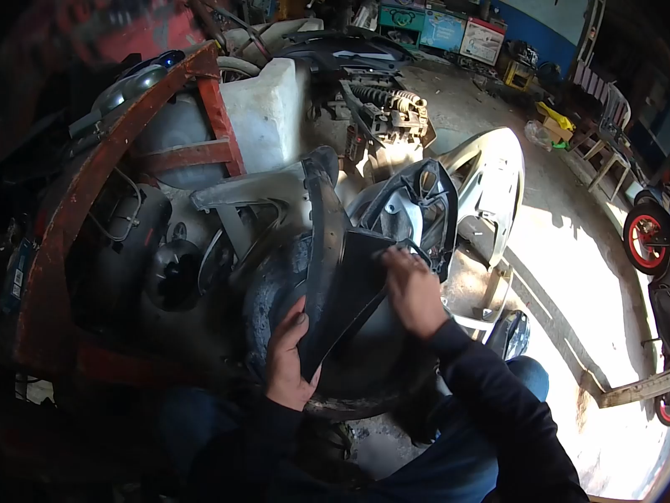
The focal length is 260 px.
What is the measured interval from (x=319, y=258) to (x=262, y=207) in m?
0.416

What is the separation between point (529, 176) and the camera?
116.7cm

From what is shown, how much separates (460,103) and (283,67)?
4.443 ft

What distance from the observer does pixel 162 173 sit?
90.6 cm

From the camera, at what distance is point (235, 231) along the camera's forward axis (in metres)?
0.672

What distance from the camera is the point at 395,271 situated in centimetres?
36.8

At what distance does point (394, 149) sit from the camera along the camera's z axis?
0.702 m

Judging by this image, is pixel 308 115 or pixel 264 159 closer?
pixel 264 159

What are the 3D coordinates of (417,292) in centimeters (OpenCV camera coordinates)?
(11.3, 5.6, 33.7)

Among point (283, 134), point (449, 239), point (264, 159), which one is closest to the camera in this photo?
point (449, 239)

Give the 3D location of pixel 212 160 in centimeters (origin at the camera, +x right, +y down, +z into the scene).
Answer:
(-43.2, -32.6, 79.9)

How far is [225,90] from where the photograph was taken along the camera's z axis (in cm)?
65.2

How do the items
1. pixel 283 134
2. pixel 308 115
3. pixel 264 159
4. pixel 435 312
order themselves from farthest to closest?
pixel 308 115, pixel 264 159, pixel 283 134, pixel 435 312

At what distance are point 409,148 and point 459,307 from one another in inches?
22.14

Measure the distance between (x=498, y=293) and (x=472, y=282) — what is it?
126mm

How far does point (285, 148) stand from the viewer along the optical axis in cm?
90.2

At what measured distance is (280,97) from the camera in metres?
0.699

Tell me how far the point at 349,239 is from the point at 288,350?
0.703ft

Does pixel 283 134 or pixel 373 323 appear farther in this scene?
pixel 283 134

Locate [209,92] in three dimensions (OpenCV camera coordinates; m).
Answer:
(-0.364, -0.470, 0.584)

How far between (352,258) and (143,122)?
46.0 centimetres

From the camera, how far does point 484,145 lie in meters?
0.583

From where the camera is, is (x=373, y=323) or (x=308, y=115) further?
(x=308, y=115)
